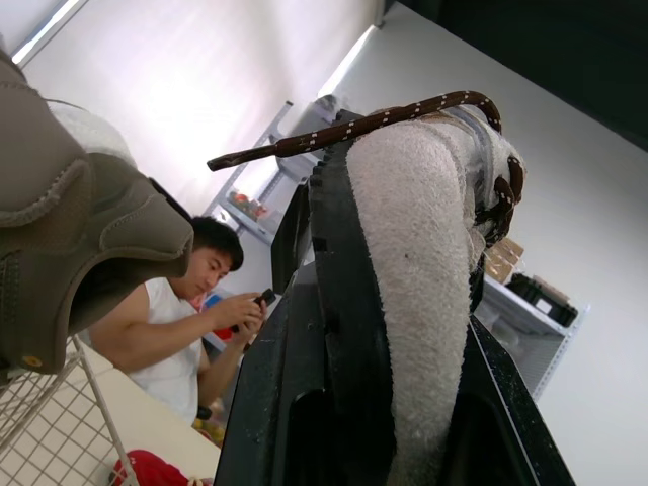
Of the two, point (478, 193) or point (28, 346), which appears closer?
point (478, 193)

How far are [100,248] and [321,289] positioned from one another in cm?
14.7

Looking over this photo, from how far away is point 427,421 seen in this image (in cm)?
5.7

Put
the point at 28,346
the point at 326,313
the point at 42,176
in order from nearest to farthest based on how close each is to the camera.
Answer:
the point at 326,313
the point at 42,176
the point at 28,346

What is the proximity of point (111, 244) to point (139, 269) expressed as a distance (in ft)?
0.121

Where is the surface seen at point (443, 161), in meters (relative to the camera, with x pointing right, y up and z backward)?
(0.022, 0.015, -0.074)

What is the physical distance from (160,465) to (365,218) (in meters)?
0.505

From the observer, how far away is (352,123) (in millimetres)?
110

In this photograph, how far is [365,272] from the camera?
0.066 m

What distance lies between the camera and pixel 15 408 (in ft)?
0.720

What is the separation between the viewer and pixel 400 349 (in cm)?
5.7

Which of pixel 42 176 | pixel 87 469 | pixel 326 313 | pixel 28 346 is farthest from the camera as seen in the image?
pixel 87 469

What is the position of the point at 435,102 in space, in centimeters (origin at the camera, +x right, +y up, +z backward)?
(3.1, 4.0, -11.3)

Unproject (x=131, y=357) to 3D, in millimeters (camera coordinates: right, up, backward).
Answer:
(-426, -252, -864)

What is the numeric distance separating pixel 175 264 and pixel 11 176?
4.81 inches

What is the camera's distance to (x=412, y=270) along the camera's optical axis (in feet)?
0.200

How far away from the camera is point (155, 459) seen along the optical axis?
46.2cm

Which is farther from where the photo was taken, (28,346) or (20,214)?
(28,346)

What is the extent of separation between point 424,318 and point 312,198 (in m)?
0.036

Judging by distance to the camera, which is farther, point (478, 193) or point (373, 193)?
point (478, 193)

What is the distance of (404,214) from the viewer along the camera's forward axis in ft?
0.216

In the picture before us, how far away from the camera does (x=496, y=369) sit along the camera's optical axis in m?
0.064

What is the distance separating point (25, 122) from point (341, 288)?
0.287 feet
